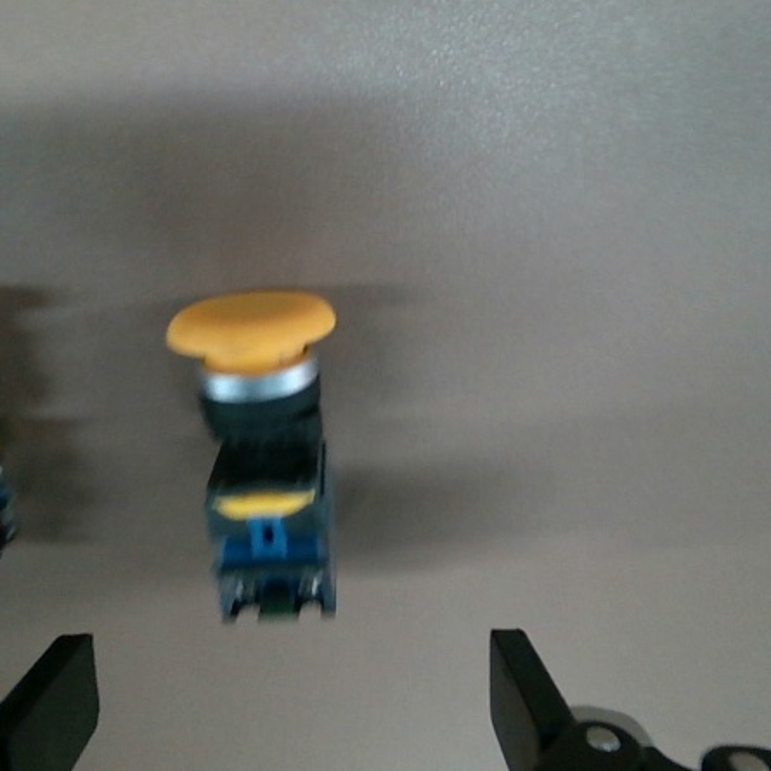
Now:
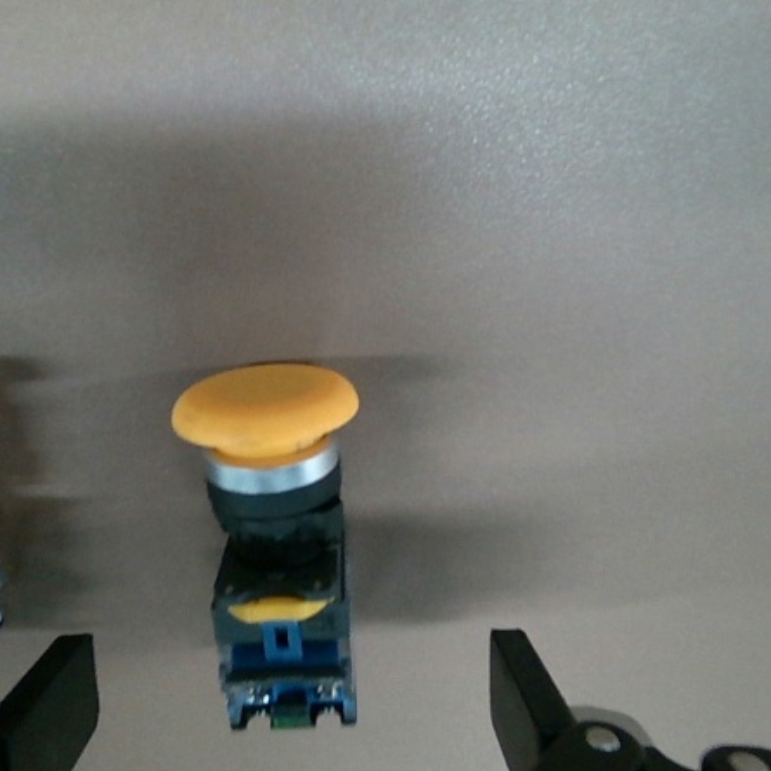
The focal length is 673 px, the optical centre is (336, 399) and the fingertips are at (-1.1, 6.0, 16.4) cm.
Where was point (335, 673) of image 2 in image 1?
[315, 564]
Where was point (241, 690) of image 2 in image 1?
[232, 582]
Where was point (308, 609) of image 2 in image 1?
[290, 504]
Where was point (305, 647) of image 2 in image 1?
[289, 544]
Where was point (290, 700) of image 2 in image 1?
[275, 592]
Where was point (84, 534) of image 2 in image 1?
[88, 452]
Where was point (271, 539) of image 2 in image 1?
[257, 443]
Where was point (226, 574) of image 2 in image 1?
[217, 475]
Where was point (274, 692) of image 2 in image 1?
[261, 583]
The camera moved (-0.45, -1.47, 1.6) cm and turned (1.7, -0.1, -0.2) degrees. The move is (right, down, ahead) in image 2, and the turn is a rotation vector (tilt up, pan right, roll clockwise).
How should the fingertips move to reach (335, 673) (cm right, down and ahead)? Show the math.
Match in image 1: (315, 564)
Lens distortion: small
Without the rotation = (315, 564) rotated by (-1.7, 0.1, 0.2) degrees = (315, 585)
Disparity in y = 585 - 673 = -88 px
Pixels from centre = 585 - 399 = 186 px
Depth = (focal length * move down - pixels from centre * move ahead) / disparity = (673 * (-1.47) - 186 * 1.6) / (-88) = (-989.31 - 297.6) / (-88) = -1286.91 / (-88) = 14.6 cm
Right of the camera = (x - centre x) * depth / focal length = (335 - 336) * 14.6 / 673 = 0.0 cm
Down from the camera = (y - centre y) * depth / focal length = (673 - 399) * 14.6 / 673 = 5.9 cm
From the fingertips = (right, down, depth) - fingertips = (0.0, 5.9, 14.6) - (-1.1, 6.0, 16.4) = (1.1, -0.1, -1.8) cm
Between the fingers? yes
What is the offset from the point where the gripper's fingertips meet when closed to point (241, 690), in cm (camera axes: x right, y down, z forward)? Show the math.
Match in image 1: (232, 582)
Lens distortion: small
Without the rotation = (232, 582) rotated by (-1.7, 0.1, 0.2) degrees = (232, 603)
Disparity in y = 603 - 690 = -87 px
Pixels from centre = 603 - 399 = 204 px
Depth = (focal length * move down - pixels from centre * move ahead) / disparity = (673 * (-1.47) - 204 * 1.6) / (-87) = (-989.31 - 326.4) / (-87) = -1315.71 / (-87) = 15.1 cm
Right of the camera = (x - centre x) * depth / focal length = (241 - 336) * 15.1 / 673 = -2.1 cm
Down from the camera = (y - centre y) * depth / focal length = (690 - 399) * 15.1 / 673 = 6.5 cm
From the fingertips = (right, down, depth) - fingertips = (-2.1, 6.5, 15.1) - (-1.1, 6.0, 16.4) = (-1.0, 0.5, -1.3) cm
Between the fingers? yes
